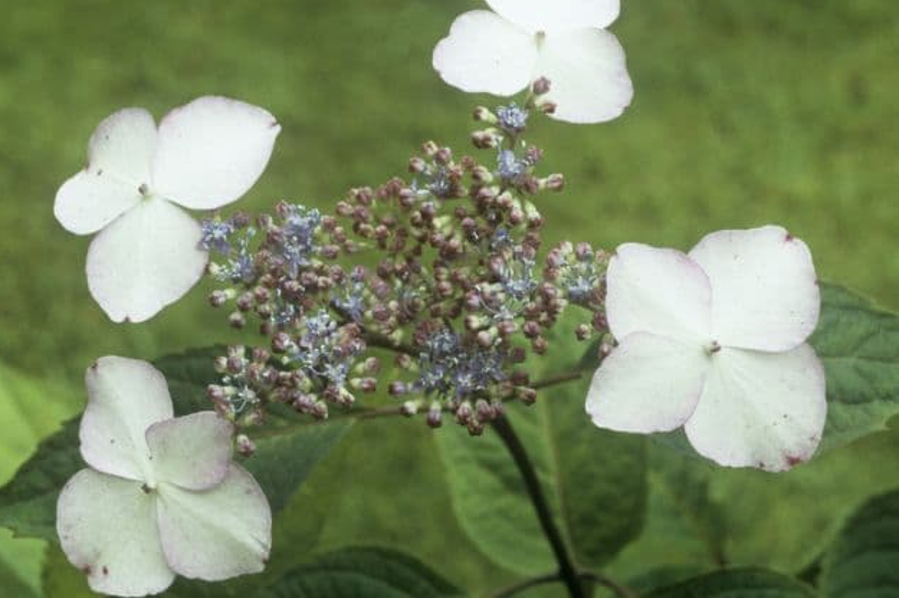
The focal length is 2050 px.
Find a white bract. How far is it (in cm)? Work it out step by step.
Location: (715, 347)
Edge pixels: (626, 243), (807, 456)
Size in pixels = √((807 − 626)² + (456 − 243)²) = 280 px
True size ≈ 3.7 cm
Depth = focal length × true size ÷ size in pixels = 2050 × 3.7 ÷ 280 = 27.1 cm
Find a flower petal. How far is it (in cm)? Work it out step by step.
Location: (761, 408)
Edge pixels: (689, 442), (824, 378)
Size in pixels = √((824 − 689)² + (442 − 378)²) = 149 px
True size ≈ 2.0 cm
Depth = focal length × true size ÷ size in pixels = 2050 × 2.0 ÷ 149 = 27.5 cm
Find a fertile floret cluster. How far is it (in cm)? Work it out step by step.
Location: (402, 285)
Edge pixels: (217, 360), (586, 245)
Size in pixels = √((586 − 217)² + (360 − 245)²) = 387 px
True size ≈ 5.3 cm
Depth = focal length × true size ÷ size in pixels = 2050 × 5.3 ÷ 387 = 28.1 cm
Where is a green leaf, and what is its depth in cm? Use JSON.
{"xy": [187, 391], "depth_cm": 30.2}
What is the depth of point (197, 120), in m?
0.28
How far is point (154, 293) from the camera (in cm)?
27.9
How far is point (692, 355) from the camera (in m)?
0.27
